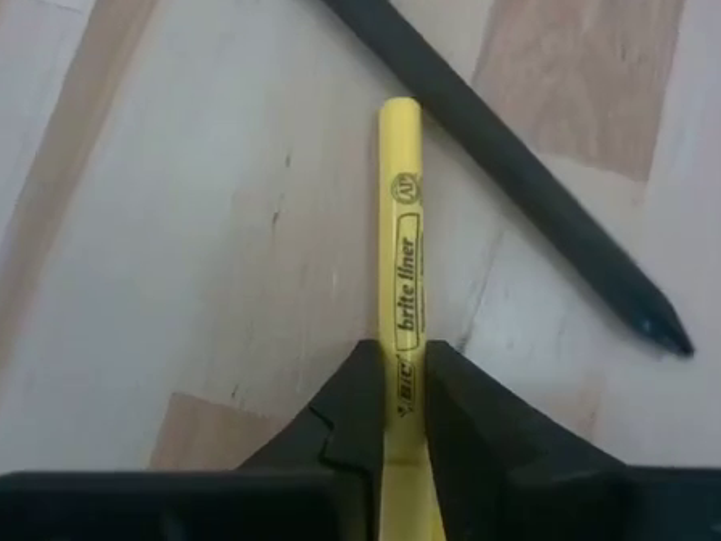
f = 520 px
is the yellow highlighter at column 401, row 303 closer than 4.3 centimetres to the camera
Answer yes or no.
no

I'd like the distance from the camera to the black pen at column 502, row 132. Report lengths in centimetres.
10.6 centimetres

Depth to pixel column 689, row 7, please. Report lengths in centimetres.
11.6 centimetres

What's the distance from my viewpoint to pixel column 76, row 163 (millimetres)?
102 millimetres

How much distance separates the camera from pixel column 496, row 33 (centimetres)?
11.2 centimetres

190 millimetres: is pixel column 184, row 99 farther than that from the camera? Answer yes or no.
no

